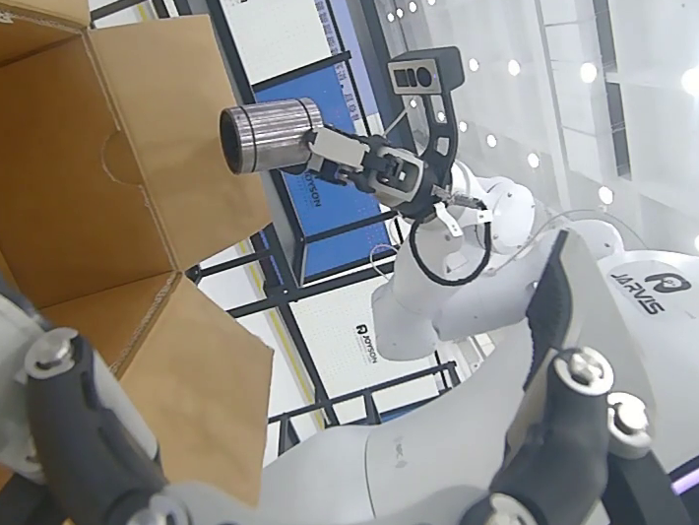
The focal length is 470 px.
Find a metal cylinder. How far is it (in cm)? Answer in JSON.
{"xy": [263, 137], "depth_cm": 36.3}
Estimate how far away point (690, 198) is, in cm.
491.1
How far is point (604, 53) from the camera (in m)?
5.251
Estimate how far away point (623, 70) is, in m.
5.122
